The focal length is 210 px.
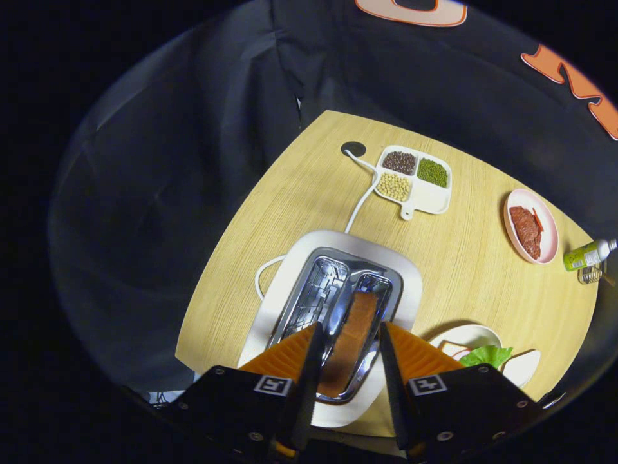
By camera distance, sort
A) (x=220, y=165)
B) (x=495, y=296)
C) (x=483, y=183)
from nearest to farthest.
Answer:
(x=495, y=296)
(x=483, y=183)
(x=220, y=165)

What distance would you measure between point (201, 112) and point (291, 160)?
0.427 metres

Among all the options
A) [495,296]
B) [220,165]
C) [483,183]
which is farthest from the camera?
[220,165]

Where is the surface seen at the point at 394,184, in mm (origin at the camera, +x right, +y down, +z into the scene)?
(162, -107, 373)

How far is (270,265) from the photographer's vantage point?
36.4 centimetres

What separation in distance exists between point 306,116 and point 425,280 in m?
0.833

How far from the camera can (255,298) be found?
345 millimetres

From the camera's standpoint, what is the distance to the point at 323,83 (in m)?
0.584

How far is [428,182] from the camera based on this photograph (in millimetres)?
362

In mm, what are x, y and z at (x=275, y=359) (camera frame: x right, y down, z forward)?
(-22, 76, 92)

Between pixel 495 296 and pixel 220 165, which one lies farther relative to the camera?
pixel 220 165

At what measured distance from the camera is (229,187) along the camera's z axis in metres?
0.792

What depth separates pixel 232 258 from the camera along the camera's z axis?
38.6 cm

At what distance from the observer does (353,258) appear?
17.4 cm

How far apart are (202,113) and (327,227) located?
618mm

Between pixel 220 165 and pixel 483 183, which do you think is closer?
pixel 483 183

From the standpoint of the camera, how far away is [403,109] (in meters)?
0.504

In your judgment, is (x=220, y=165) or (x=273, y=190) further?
(x=220, y=165)

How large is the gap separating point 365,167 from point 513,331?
0.513 m

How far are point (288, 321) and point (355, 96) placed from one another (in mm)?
757

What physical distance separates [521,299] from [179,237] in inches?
39.06

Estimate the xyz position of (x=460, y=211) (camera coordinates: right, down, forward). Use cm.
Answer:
(29.8, -5.1, 34.1)

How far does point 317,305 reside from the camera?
165 mm
